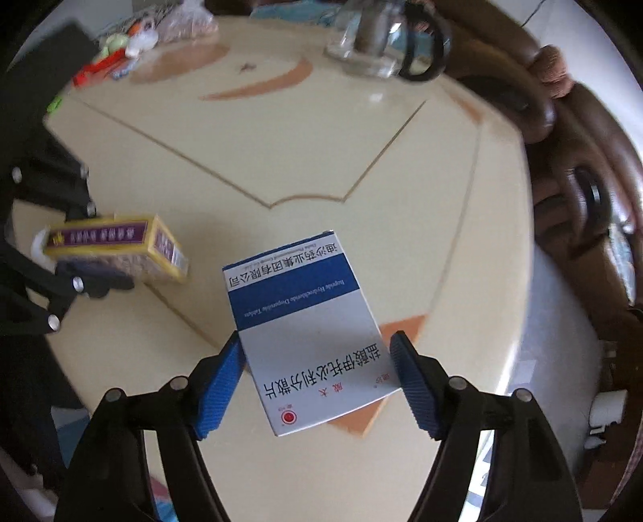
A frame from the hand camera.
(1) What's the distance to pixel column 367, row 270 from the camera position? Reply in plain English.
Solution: Roughly 18cm from the viewpoint.
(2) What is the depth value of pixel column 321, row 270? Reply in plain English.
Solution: Around 11cm.
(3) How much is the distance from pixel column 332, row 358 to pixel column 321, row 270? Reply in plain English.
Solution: Close to 4cm.
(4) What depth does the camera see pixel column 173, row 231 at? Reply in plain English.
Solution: Looks like 17cm.
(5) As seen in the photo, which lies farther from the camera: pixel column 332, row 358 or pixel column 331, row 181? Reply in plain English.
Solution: The farther one is pixel column 331, row 181.
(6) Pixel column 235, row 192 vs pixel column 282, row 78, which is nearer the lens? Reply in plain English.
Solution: Pixel column 235, row 192, by the look of it.
